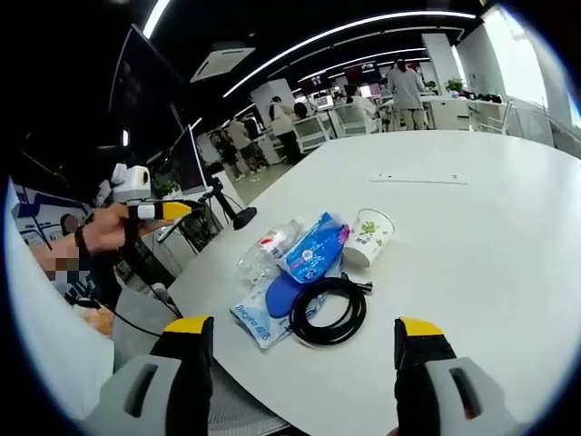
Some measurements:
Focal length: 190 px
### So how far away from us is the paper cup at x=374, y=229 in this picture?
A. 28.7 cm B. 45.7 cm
A

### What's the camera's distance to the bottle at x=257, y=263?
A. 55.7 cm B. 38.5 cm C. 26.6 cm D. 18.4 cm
B

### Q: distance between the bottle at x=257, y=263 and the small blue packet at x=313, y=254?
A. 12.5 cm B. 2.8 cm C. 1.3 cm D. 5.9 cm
A

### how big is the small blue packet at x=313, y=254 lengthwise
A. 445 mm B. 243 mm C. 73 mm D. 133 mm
D

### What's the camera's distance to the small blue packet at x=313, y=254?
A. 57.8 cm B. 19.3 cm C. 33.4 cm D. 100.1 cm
C

